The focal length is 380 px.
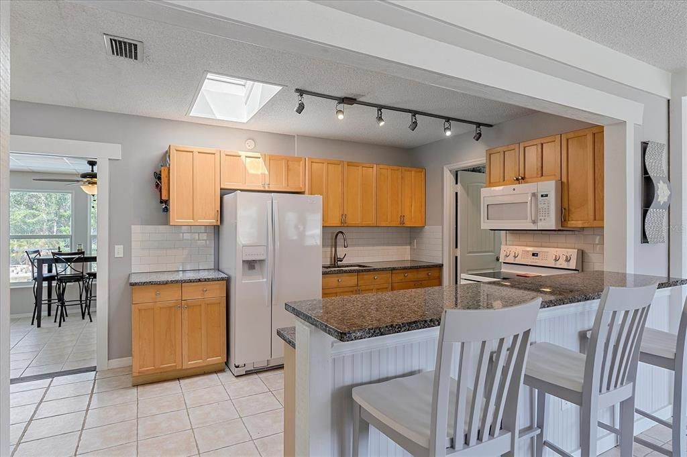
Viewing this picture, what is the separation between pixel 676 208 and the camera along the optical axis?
9.16 ft

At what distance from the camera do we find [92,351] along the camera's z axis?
4184 mm

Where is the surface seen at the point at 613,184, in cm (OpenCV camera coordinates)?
(191, -31, 269)

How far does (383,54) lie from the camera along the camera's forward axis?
1741 millimetres

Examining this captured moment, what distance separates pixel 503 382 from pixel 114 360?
375cm

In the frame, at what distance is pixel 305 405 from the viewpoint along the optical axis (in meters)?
1.37

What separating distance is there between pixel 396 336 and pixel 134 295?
265cm

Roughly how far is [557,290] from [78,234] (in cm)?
719

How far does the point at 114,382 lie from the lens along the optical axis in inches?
132

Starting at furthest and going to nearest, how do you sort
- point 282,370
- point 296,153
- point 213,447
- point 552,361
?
point 296,153 → point 282,370 → point 213,447 → point 552,361

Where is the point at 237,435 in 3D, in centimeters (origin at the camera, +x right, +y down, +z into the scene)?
(-70, 137, 251)

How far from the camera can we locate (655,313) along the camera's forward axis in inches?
103

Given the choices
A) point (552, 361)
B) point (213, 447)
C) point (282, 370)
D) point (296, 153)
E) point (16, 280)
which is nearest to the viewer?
point (552, 361)

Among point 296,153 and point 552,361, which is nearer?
point 552,361

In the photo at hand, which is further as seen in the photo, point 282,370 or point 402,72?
point 282,370

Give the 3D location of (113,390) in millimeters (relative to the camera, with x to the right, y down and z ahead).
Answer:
(-1921, 1360, 3178)

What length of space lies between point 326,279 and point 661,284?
2.81m

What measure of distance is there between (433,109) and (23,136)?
11.9 feet

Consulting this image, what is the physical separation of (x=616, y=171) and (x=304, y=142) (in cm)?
307

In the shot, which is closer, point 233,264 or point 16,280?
point 233,264

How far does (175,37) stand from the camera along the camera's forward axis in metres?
2.18

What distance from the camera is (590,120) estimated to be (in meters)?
2.61

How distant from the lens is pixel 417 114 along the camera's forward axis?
366cm
